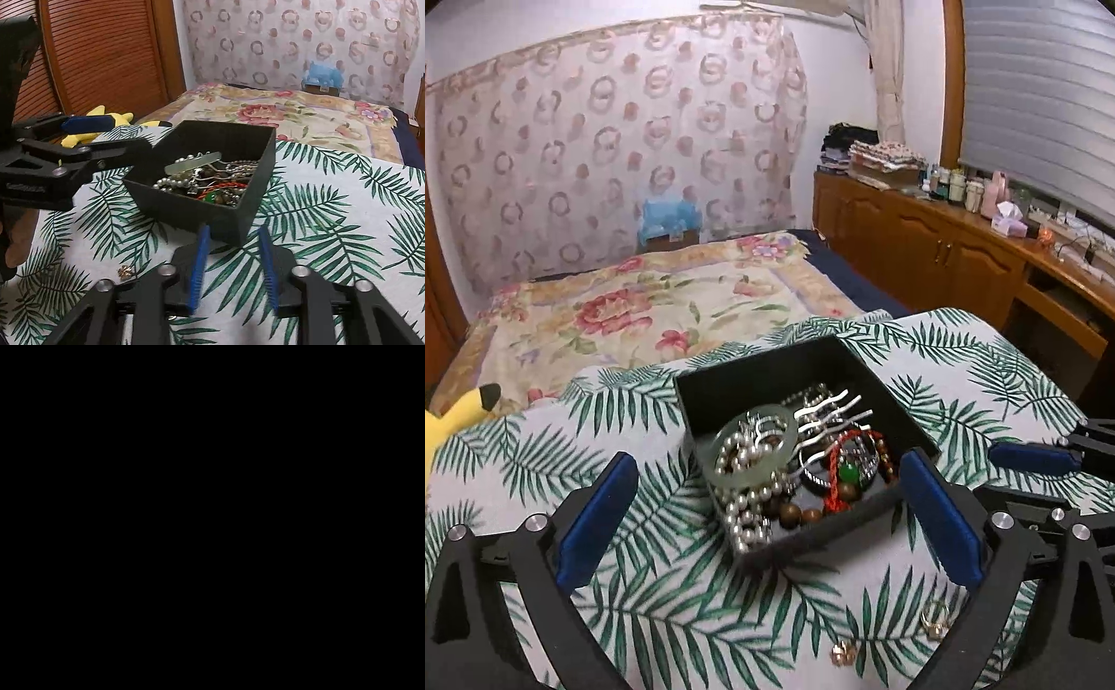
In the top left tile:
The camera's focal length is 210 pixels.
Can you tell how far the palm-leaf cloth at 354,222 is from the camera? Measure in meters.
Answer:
~0.177 m
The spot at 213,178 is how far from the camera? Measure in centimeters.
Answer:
~24.3 cm
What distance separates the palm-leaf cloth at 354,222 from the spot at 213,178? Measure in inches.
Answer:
~6.5 in
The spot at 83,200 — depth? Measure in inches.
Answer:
~11.1 in
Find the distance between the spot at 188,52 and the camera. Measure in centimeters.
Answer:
~210.3 cm
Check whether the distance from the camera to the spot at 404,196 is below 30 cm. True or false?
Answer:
True
